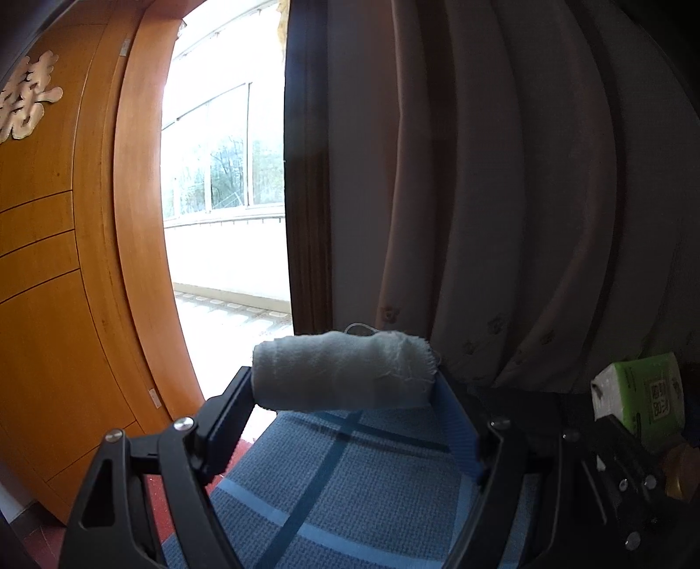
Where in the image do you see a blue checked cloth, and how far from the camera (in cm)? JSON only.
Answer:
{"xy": [350, 490], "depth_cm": 15.6}

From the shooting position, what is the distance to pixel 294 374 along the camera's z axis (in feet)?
0.33

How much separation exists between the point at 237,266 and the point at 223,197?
75.9 centimetres

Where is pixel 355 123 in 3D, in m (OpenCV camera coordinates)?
(0.014, -0.195, 0.251)

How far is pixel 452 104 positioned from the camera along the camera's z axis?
0.540 ft

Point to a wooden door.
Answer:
(53, 272)

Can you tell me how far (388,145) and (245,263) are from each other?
2.48 meters

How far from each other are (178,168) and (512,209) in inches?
136.56

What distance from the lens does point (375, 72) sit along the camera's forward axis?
8.35 inches

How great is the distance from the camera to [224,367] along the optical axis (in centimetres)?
156.3

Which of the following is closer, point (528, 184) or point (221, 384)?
point (528, 184)

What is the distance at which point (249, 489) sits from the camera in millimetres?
150

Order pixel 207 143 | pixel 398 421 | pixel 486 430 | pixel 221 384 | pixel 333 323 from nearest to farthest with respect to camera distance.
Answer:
pixel 486 430
pixel 398 421
pixel 333 323
pixel 221 384
pixel 207 143

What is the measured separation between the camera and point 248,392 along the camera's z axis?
0.319ft

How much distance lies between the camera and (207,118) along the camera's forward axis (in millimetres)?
2180

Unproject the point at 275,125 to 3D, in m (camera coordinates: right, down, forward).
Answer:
(-0.609, -1.578, 2.016)

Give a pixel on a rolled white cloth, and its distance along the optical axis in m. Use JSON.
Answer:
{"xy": [344, 372], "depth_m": 0.102}

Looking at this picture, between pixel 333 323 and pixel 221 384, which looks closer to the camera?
pixel 333 323

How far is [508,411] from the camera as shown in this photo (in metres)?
0.21

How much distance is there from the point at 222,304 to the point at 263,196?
3.799 feet
